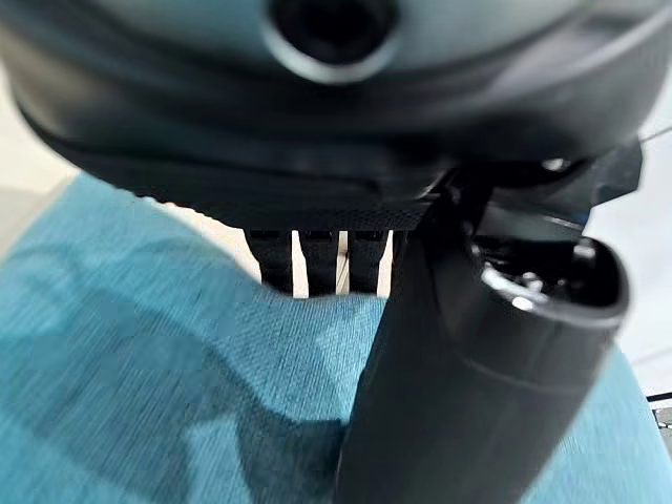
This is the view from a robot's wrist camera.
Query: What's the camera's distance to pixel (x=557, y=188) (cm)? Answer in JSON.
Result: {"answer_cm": 6.6}
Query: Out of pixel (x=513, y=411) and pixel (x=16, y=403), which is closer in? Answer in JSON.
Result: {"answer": "pixel (x=513, y=411)"}
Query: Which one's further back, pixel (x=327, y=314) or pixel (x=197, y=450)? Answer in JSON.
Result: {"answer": "pixel (x=327, y=314)"}
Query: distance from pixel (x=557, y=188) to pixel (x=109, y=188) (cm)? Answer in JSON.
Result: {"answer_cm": 19.8}
